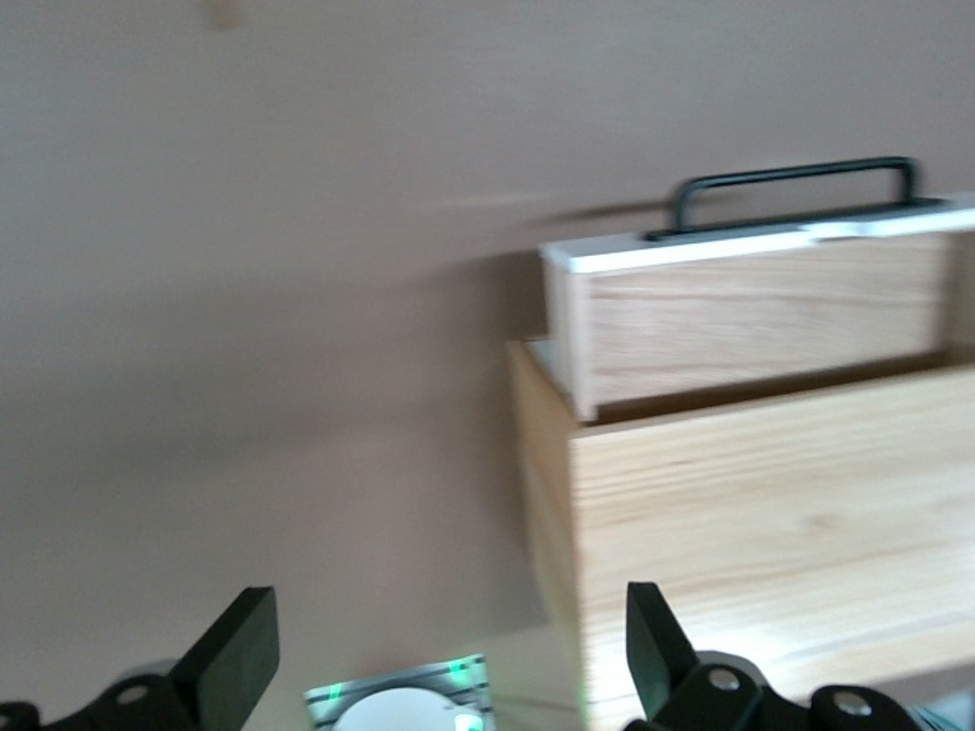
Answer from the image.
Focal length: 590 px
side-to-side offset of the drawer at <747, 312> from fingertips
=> 182 mm right
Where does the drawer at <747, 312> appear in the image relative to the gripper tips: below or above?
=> above
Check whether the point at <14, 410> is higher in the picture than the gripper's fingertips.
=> yes
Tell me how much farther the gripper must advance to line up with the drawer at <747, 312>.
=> roughly 241 mm
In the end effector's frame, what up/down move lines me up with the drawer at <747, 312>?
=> 81 mm up
